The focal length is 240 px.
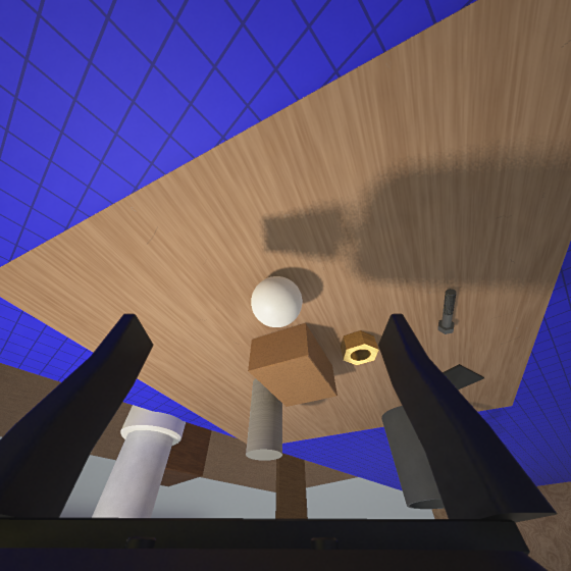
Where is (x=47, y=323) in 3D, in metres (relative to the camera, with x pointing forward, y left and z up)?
(0.237, 0.230, -0.037)

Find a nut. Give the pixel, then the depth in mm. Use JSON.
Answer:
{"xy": [359, 343], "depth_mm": 237}

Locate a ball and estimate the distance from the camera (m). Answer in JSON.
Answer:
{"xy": [276, 302], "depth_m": 0.172}

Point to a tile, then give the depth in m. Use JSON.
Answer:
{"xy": [462, 376], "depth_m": 0.304}

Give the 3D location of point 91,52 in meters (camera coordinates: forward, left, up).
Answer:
(0.115, 0.092, 0.110)

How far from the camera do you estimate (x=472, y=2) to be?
0.106 m

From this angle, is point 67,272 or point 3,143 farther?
point 67,272

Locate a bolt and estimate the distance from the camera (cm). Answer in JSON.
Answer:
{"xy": [447, 313], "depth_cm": 21.9}

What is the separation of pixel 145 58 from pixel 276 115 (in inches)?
2.61

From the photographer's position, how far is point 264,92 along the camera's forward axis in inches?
4.94

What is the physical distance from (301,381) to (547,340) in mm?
271

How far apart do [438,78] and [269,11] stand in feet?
0.280

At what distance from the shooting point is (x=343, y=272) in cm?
19.9

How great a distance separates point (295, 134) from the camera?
0.444ft

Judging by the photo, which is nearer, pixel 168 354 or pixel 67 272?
pixel 67 272

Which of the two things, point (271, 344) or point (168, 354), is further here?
point (168, 354)

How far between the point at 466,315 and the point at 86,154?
322 millimetres

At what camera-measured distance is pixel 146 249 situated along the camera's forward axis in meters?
0.183

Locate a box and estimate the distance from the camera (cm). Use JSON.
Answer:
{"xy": [293, 366], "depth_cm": 22.1}

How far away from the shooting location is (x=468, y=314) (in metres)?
0.233

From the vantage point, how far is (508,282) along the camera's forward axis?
20.8 centimetres

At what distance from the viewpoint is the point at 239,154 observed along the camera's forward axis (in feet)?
0.465

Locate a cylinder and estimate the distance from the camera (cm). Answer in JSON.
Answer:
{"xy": [264, 425], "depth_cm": 25.9}
